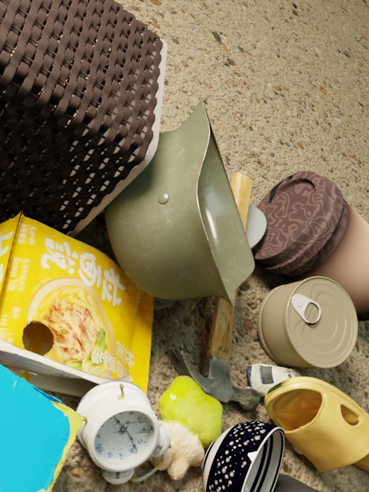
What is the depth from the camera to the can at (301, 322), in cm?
90.0
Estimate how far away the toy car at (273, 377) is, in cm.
86.6
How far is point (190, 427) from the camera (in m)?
0.701
